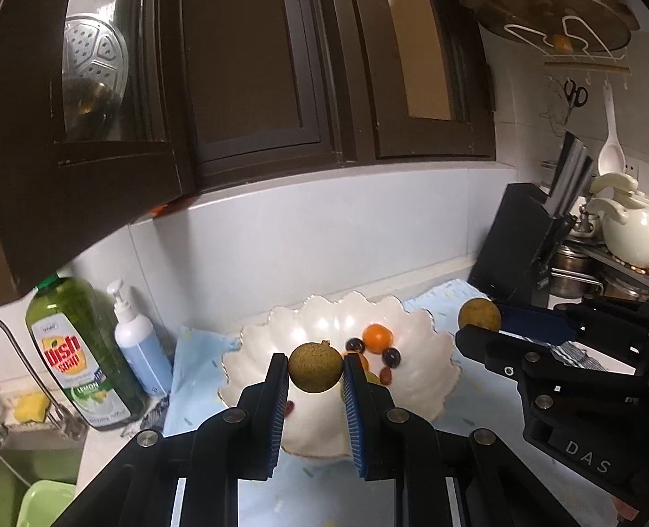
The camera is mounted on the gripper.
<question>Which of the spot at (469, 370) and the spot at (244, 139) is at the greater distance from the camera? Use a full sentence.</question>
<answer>Between the spot at (469, 370) and the spot at (244, 139), the greater distance from the camera belongs to the spot at (244, 139).</answer>
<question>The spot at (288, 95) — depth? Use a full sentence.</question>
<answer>The image puts the spot at (288, 95) at a depth of 48.7 cm.</answer>
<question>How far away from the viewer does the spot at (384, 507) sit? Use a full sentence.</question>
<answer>The estimated depth of the spot at (384, 507) from the camera is 19.5 cm.</answer>
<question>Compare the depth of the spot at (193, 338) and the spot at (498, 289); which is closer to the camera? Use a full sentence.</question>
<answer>The spot at (193, 338) and the spot at (498, 289) differ in depth, and the closer of them is the spot at (193, 338).</answer>
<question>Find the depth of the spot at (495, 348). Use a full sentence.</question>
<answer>The spot at (495, 348) has a depth from the camera of 11.4 cm.</answer>
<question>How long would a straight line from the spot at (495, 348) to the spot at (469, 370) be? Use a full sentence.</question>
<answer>The 3D distance between the spot at (495, 348) and the spot at (469, 370) comes to 28.5 cm.</answer>
